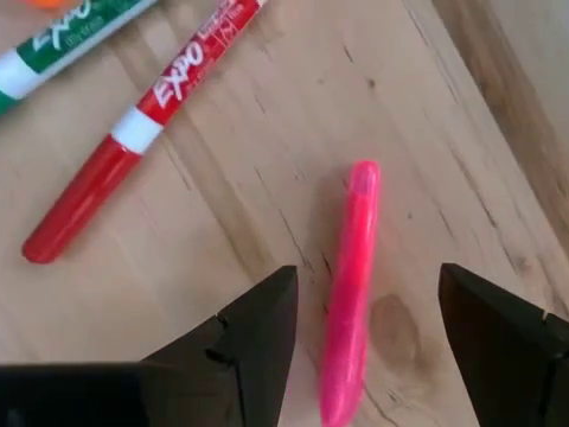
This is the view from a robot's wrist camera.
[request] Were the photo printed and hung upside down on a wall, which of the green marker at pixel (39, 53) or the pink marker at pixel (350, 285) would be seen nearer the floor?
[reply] The green marker
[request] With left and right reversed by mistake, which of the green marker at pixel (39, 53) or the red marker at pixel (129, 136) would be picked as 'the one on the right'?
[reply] The green marker
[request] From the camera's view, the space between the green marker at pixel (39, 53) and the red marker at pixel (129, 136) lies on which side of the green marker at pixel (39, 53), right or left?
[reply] Right
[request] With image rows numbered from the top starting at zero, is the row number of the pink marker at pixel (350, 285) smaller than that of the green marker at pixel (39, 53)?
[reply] No
